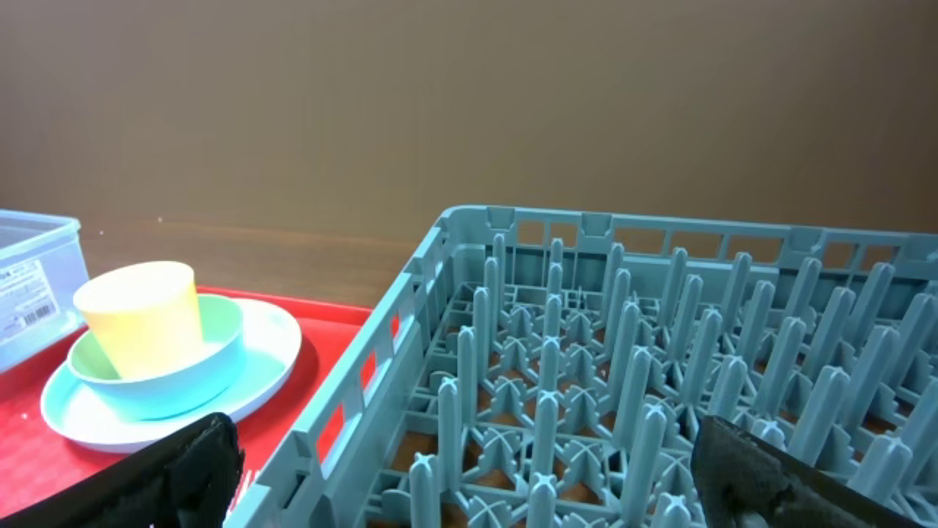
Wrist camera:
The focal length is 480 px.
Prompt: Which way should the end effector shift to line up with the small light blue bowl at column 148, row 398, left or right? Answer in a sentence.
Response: Relative to my fingers, the small light blue bowl is on my left.

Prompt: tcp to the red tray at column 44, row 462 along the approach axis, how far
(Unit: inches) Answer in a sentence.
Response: Looking down the gripper's axis, the fingertips are behind the red tray by 6.1 inches.

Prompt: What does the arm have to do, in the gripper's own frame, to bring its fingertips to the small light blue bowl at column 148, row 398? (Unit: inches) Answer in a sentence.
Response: The TCP reaches the small light blue bowl at column 148, row 398 after a tool-frame translation of 8.4 inches left, 5.7 inches down and 7.0 inches forward.

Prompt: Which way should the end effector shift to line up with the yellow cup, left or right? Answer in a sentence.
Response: For alignment with the yellow cup, the direction of travel is left.

